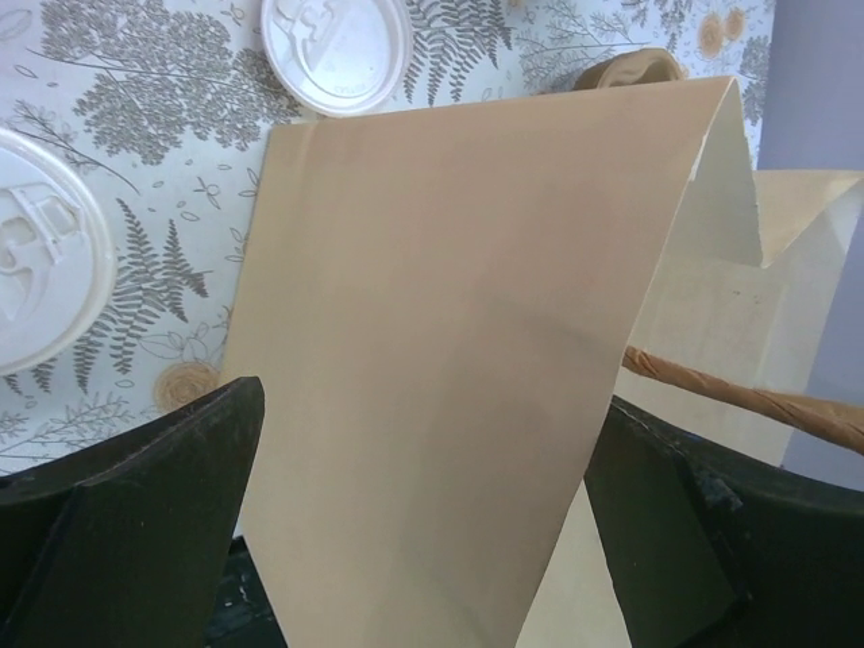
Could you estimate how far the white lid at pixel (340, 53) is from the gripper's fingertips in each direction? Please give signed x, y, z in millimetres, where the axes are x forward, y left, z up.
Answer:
(172, 48, 186)
